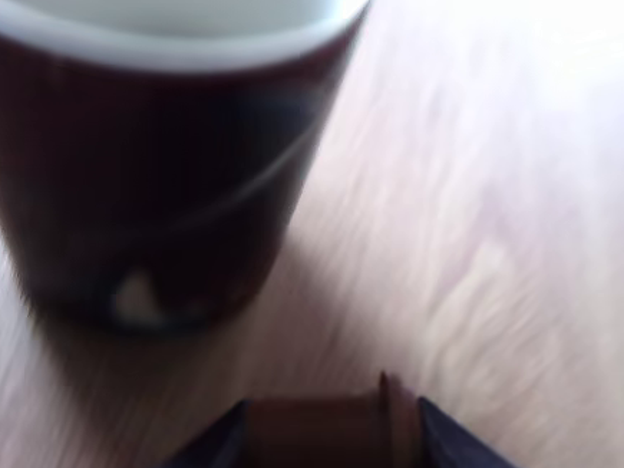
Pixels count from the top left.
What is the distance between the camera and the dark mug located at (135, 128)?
About 4.0 in from the camera.
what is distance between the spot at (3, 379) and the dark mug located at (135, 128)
I'd say 2.9 in.
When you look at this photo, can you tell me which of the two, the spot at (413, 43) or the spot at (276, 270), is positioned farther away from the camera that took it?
The spot at (413, 43) is the farther one.
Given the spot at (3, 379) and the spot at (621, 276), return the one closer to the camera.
The spot at (3, 379) is the nearer one.
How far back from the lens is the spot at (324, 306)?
Somewhere near 6.7 in.
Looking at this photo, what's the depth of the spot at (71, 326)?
About 6.0 in.
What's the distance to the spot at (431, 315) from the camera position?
Its depth is about 7.0 in.
